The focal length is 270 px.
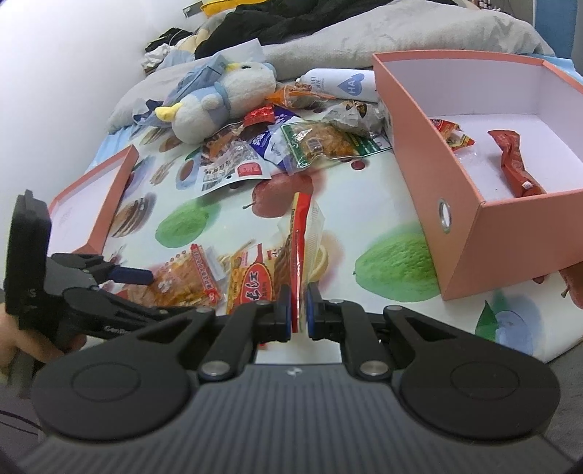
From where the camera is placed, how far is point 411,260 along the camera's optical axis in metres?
0.237

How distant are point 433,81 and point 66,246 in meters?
0.732

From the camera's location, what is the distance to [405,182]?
302mm

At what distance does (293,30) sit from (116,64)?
134.2 centimetres

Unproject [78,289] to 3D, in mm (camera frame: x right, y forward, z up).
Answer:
(-181, 166, -53)

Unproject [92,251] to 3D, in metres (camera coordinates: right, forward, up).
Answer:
(-0.319, 0.336, -0.041)

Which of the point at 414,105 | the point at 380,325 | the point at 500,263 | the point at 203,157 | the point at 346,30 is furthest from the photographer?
the point at 346,30

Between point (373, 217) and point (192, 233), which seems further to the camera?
point (192, 233)

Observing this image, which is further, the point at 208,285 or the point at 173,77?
the point at 173,77

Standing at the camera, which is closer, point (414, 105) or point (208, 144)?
point (414, 105)

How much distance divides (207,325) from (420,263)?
8.28 inches

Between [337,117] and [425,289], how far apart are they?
26.4 cm

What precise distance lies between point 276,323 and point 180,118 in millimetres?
450

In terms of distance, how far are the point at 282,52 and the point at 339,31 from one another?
0.172 meters

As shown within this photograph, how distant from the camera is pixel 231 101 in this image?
17.76 inches

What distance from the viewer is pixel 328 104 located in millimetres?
463

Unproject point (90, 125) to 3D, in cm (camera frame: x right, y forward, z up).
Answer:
(-108.4, 104.7, 53.0)

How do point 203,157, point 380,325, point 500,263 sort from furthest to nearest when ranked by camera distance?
point 203,157, point 500,263, point 380,325

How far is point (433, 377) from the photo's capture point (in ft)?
0.158

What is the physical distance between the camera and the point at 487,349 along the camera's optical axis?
0.174ft

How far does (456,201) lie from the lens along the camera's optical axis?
0.148 m

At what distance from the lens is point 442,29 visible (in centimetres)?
44.0

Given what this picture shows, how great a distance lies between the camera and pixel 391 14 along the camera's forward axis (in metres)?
0.558
